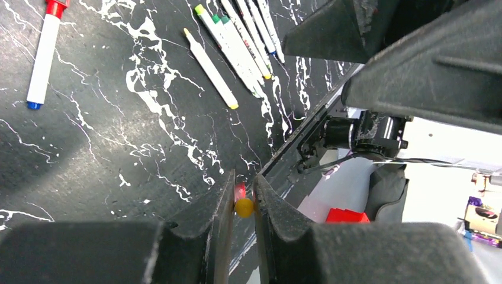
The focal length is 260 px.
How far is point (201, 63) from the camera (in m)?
0.294
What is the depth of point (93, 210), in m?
0.232
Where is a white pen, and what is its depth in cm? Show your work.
Location: (198, 50)
Edges: (183, 29), (235, 108)
Size in pixels = sqrt((235 - 183)^2 + (108 - 29)^2) = 95 px
Physical size: about 11.0 cm
Depth = focal length * physical size / size in pixels = 260 * 11.0 / 95 = 30.1 cm
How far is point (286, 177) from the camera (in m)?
0.454
